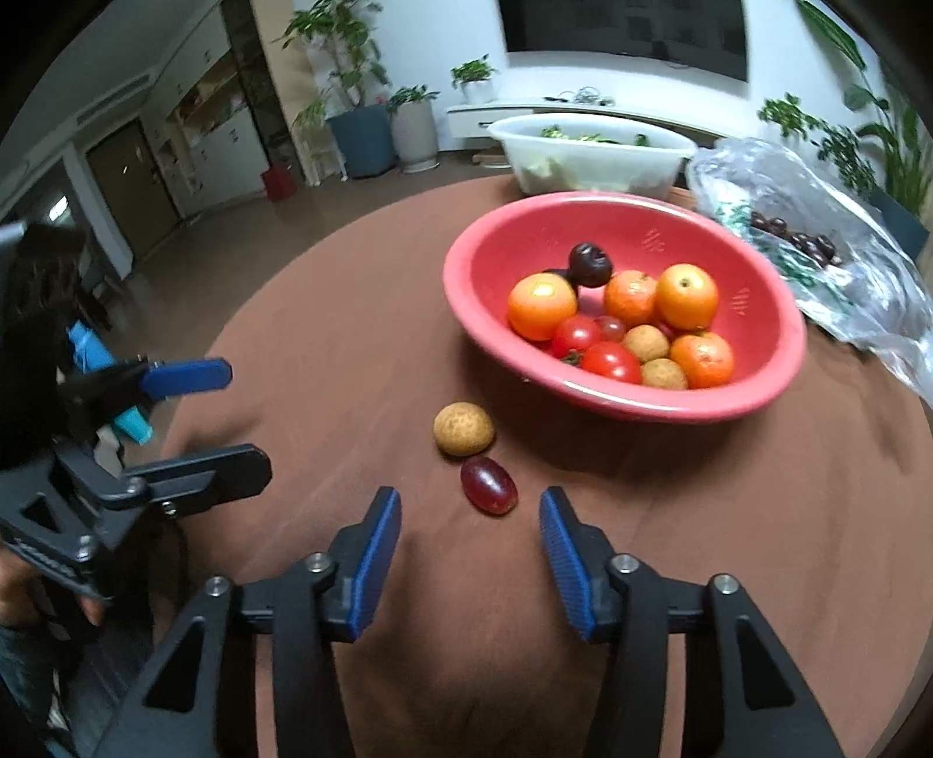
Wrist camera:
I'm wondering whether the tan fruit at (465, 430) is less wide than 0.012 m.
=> no
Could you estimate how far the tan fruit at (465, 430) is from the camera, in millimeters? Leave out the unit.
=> 154
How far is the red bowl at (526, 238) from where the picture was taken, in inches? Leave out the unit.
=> 8.4
